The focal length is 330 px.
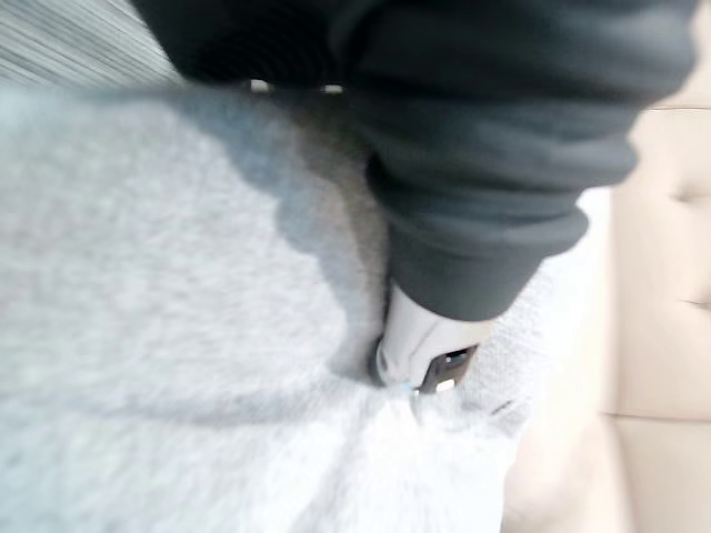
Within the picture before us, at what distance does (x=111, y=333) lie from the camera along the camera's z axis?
0.066 metres

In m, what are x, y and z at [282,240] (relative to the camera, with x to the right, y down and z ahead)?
(-0.019, -0.008, 0.080)

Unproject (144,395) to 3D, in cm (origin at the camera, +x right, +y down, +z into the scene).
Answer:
(-4.3, 2.4, 6.7)

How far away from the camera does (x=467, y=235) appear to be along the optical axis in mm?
63

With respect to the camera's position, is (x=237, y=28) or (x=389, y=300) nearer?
(x=237, y=28)

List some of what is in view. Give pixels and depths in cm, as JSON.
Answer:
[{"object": "puckered fabric", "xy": [167, 332], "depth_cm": 7.1}]

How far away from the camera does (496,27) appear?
1.79 inches

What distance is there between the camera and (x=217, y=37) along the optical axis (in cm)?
7.0

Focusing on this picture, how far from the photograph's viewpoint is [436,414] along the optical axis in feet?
0.366

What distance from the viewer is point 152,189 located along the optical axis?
72 millimetres

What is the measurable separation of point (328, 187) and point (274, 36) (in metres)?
0.031

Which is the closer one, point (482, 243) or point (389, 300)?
point (482, 243)

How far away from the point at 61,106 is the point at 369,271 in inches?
2.78

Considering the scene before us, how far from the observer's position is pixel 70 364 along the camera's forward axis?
61 millimetres

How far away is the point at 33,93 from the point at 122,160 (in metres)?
0.018

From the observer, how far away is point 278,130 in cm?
7.9
